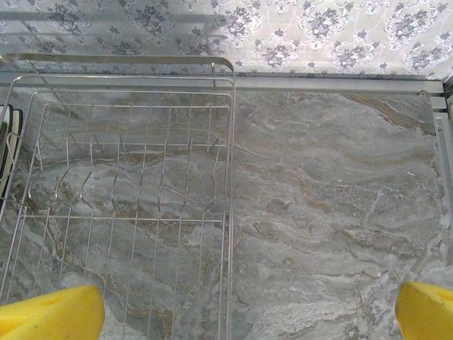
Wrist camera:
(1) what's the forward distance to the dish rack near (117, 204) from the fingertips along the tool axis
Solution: 31.0 cm
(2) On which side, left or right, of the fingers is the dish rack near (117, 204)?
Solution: left
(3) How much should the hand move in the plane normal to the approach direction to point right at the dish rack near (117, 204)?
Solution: left 18.7 cm, down 13.7 cm
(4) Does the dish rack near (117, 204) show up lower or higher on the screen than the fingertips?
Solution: higher
